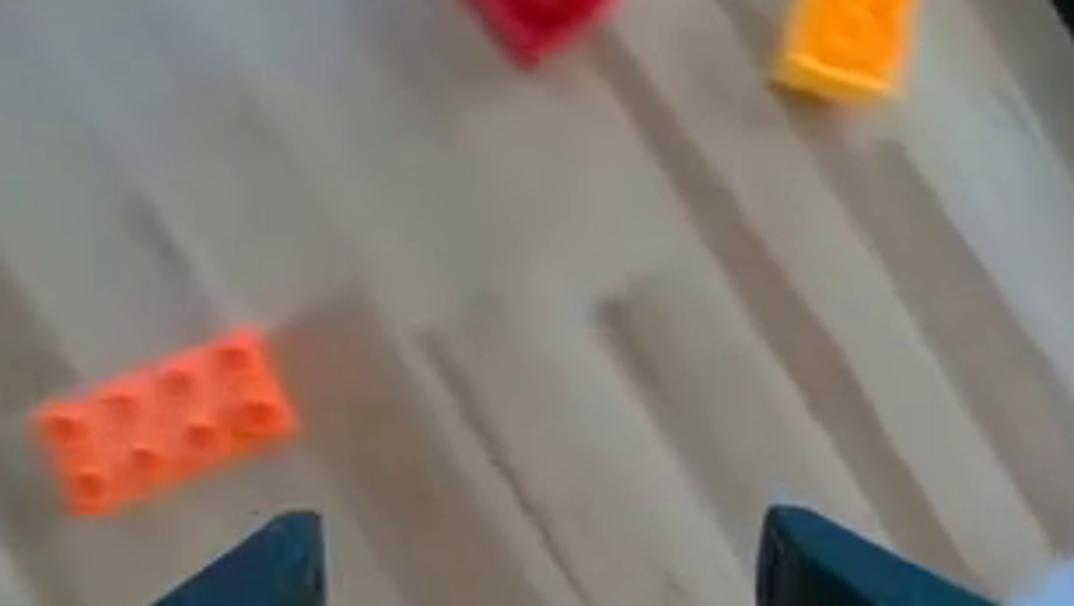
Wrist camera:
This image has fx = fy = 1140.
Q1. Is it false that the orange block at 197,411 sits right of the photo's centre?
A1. Yes.

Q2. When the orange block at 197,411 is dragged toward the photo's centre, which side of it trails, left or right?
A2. Left.

